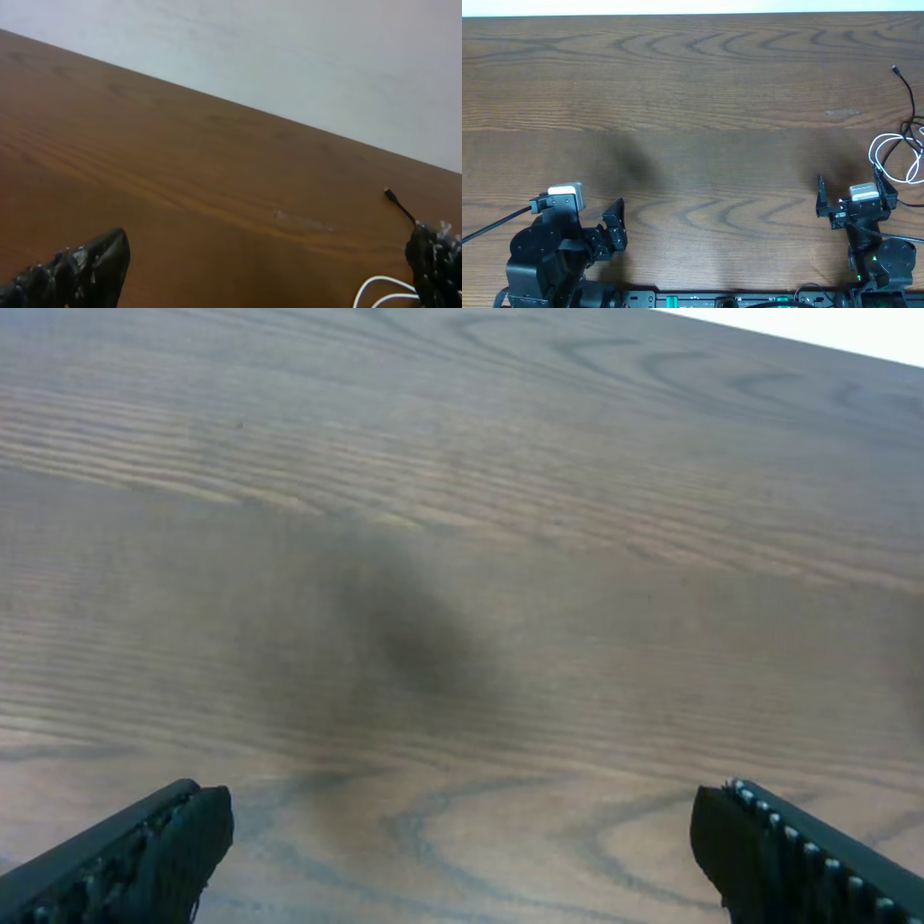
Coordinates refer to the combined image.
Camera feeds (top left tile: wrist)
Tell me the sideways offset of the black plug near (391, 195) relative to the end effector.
8.4 inches to the right
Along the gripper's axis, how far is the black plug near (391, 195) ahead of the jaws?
Approx. 12.7 inches
